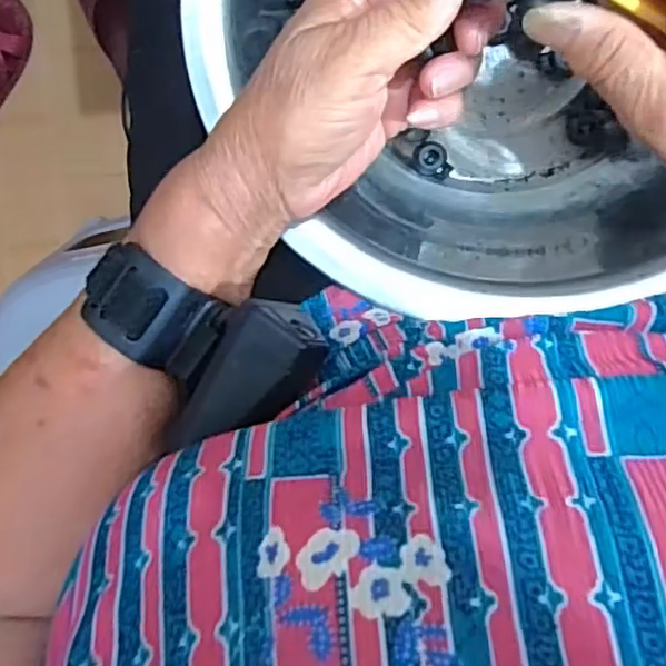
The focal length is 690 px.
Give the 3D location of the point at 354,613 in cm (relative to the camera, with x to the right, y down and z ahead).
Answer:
(0.3, 6.4, 18.5)

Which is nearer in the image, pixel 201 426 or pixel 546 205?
pixel 201 426

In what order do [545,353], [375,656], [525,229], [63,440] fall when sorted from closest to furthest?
[375,656] < [545,353] < [63,440] < [525,229]

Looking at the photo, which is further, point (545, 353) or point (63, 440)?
point (63, 440)

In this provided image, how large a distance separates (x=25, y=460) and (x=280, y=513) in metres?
0.112

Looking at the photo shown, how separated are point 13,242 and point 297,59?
80.0 centimetres

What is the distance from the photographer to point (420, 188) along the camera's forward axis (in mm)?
375

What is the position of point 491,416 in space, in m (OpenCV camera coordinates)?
(0.045, 0.021, 0.216)

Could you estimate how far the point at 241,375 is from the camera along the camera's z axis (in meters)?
0.260

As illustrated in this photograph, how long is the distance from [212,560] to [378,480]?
50 mm

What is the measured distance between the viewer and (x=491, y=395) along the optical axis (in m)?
0.219

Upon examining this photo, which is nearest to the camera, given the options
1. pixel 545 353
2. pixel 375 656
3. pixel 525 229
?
pixel 375 656

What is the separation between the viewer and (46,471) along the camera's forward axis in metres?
0.259

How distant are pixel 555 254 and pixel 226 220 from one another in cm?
17.3

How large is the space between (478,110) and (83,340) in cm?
24.4

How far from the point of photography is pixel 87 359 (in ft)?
0.857

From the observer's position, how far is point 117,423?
10.50 inches

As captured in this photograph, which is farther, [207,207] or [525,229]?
[525,229]

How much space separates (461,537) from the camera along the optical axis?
0.192 m

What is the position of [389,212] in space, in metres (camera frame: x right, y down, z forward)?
(0.028, -0.065, 0.358)

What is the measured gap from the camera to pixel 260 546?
0.650 ft

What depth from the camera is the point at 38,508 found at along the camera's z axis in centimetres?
25.8
